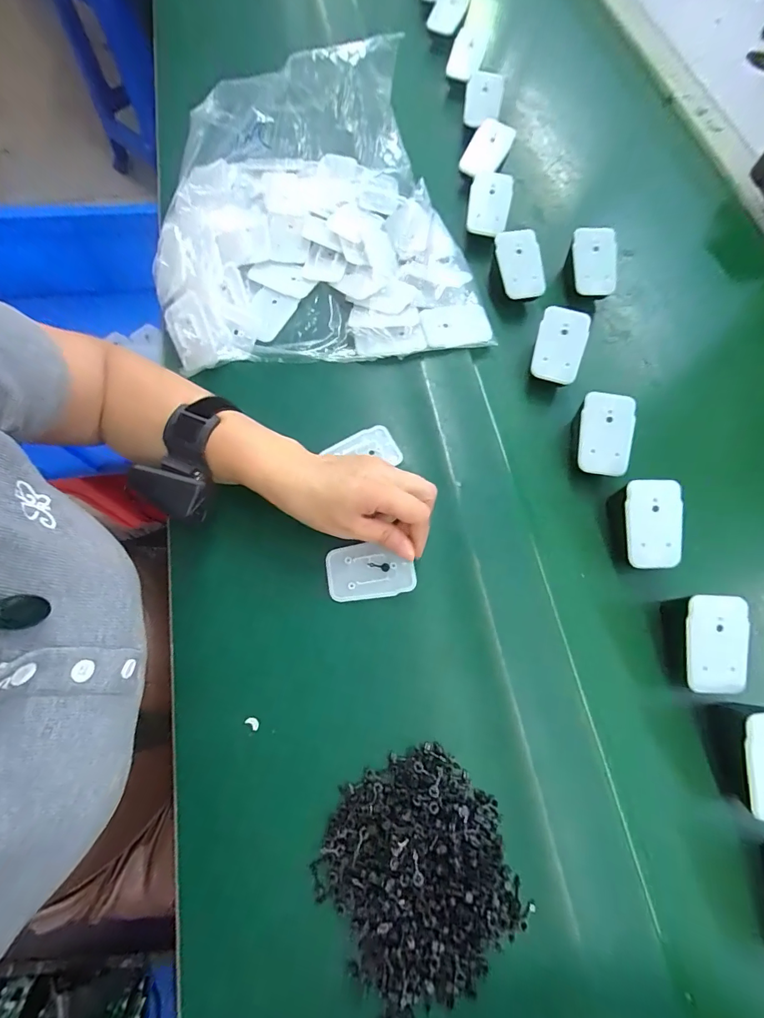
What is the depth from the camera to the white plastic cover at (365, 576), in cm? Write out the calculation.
Edge pixels: (326, 578), (414, 567)
Physical size across the line of sight: about 7.2 cm
Size in pixels = sqrt((414 - 326)^2 + (578 - 567)^2) = 89 px
Focal length: about 410 px
Distance = focal length * physical size / size in pixels = 410 * 7.2 / 89 = 33.2 cm
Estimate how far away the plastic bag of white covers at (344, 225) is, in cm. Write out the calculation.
Edge pixels: (298, 51), (394, 357)
Physical size across the line of sight: about 31.2 cm
Size in pixels = sqrt((394 - 298)^2 + (357 - 51)^2) = 321 px
Distance = focal length * physical size / size in pixels = 410 * 31.2 / 321 = 39.9 cm
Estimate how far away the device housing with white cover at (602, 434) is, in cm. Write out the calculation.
Edge pixels: (605, 392), (605, 476)
Physical size across the line of sight: about 7.3 cm
Size in pixels = 476 - 392 = 84 px
Distance = focal length * physical size / size in pixels = 410 * 7.3 / 84 = 35.6 cm
